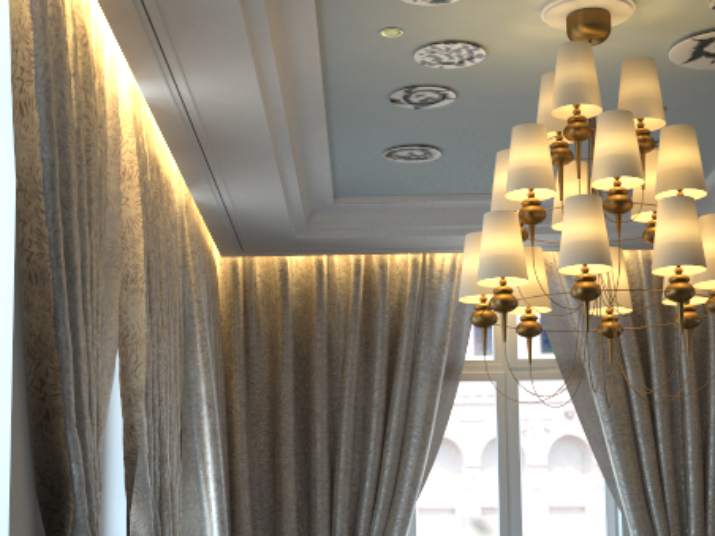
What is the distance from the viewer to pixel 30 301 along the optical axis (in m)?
5.94

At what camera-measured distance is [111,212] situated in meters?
7.59

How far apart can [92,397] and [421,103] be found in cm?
359

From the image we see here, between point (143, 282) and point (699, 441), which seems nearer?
point (143, 282)

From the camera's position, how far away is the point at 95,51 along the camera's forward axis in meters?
7.39

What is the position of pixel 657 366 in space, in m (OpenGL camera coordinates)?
(2.57, -0.85, -12.15)

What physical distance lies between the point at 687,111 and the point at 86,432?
5030mm

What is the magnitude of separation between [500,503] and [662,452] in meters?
1.47

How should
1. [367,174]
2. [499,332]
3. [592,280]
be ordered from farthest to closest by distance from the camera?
[499,332], [367,174], [592,280]

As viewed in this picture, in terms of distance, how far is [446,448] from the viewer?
1888cm

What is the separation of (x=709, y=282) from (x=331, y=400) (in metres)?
5.51

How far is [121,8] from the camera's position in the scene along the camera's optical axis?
6.87 metres

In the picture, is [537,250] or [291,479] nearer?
[537,250]

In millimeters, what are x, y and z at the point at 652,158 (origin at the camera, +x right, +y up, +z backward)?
(1583, 580, -7684)

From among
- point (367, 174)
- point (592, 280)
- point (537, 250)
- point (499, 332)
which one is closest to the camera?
point (592, 280)

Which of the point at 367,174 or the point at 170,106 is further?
the point at 367,174

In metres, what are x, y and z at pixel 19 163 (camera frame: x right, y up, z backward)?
(-1.43, 0.44, -5.92)

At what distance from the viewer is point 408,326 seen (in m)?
12.2

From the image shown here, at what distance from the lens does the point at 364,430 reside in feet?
40.0

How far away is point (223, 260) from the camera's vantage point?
12.6 m

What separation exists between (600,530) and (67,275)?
13.7m

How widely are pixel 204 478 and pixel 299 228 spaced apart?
7.40ft

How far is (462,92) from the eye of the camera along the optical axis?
899cm
